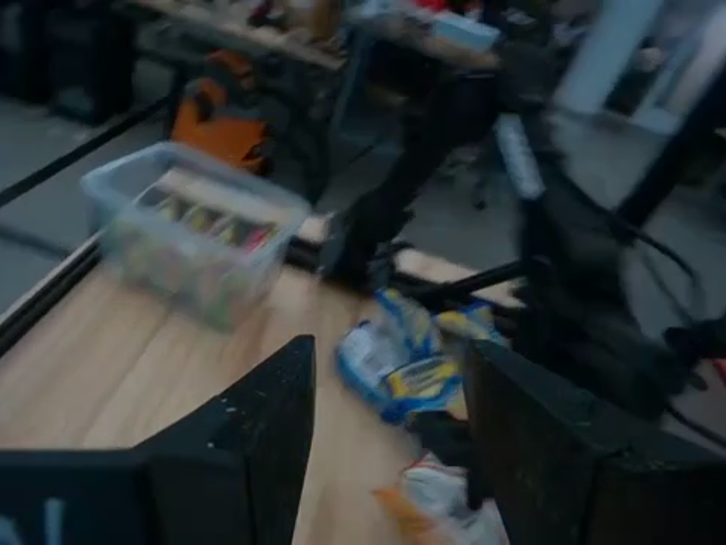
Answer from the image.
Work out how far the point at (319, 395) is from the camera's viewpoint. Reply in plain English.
The point at (319, 395) sits about 2 feet away.
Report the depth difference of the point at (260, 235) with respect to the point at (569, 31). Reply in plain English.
Something like -14 feet.
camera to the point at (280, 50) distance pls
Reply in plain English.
Roughly 9 feet from the viewpoint.
